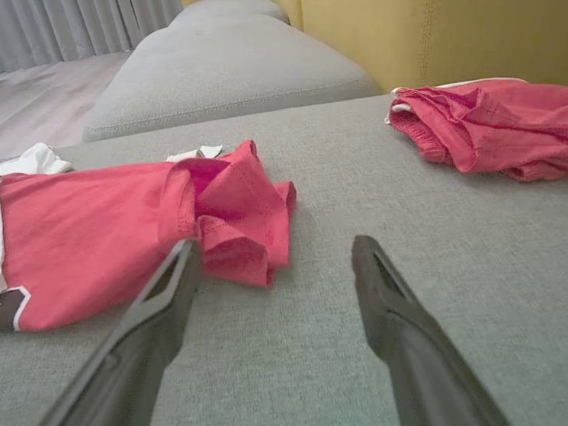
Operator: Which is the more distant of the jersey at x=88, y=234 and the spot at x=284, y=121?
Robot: Looks like the spot at x=284, y=121.
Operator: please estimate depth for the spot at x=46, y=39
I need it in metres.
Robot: Somewhere near 3.287m.
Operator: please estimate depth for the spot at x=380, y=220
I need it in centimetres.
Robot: 24.8cm or so.
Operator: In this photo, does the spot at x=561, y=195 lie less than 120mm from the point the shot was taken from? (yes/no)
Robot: no
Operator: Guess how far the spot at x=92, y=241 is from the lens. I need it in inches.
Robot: The camera is 8.5in from the spot at x=92, y=241.
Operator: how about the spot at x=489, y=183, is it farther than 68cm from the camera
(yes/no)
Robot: no
